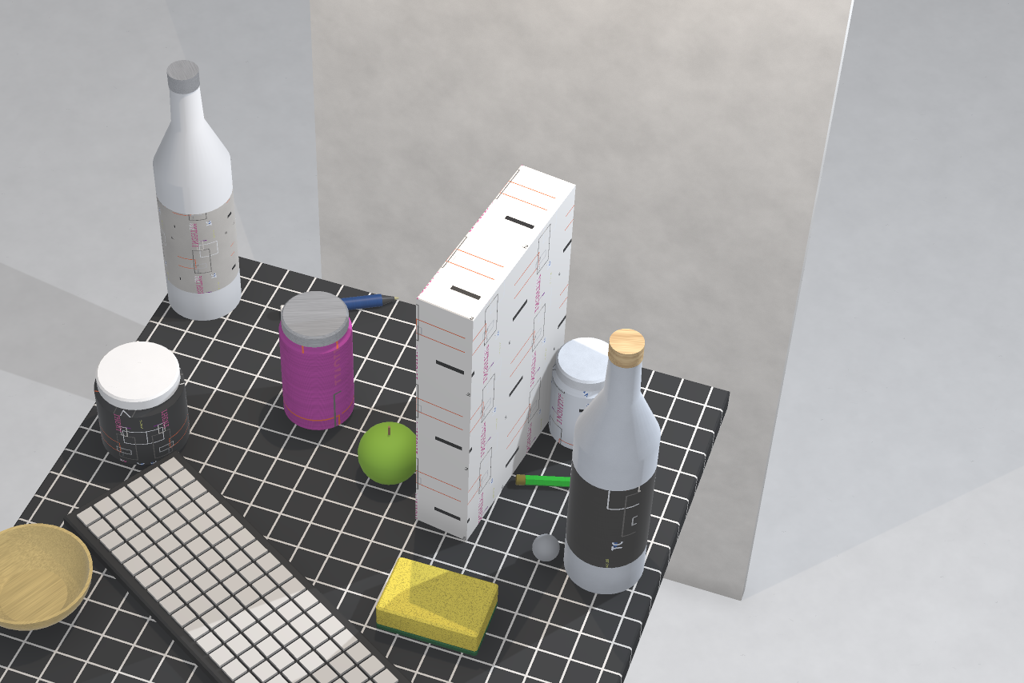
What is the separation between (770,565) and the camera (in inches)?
117.82

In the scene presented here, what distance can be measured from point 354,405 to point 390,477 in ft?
0.389

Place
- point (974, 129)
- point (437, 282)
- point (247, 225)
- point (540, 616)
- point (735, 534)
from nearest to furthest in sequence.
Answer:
1. point (437, 282)
2. point (540, 616)
3. point (735, 534)
4. point (247, 225)
5. point (974, 129)

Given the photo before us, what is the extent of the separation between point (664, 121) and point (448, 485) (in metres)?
0.610

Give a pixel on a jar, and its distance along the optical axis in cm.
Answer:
[141,402], 201.4 cm

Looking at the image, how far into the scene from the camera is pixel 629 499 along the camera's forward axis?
1894 mm

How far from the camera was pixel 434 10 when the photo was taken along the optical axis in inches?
94.63

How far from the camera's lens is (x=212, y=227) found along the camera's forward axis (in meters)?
2.128

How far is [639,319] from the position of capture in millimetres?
2634

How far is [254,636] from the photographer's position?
1924 mm

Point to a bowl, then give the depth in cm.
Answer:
(41, 575), 197.9 cm

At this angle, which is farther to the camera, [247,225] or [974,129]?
[974,129]

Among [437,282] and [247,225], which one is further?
[247,225]

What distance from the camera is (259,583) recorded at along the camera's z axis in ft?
6.448

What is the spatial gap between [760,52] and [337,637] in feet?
2.628

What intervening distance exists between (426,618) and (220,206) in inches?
18.79

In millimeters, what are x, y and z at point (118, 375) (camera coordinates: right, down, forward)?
(-374, 32, 2032)

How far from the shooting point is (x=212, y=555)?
1986 mm

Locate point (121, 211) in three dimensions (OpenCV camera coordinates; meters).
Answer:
(-0.628, -0.209, 3.444)
